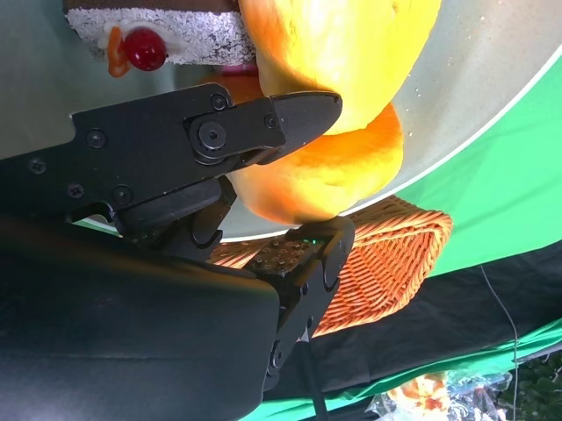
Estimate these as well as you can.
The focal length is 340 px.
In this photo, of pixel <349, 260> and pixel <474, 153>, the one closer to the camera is pixel <474, 153>.
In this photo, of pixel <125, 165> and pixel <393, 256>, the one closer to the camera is pixel <125, 165>.
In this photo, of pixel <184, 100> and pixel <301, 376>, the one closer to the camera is pixel <184, 100>.
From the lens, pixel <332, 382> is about 72.2 centimetres away.
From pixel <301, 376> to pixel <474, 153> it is 59.9 centimetres.
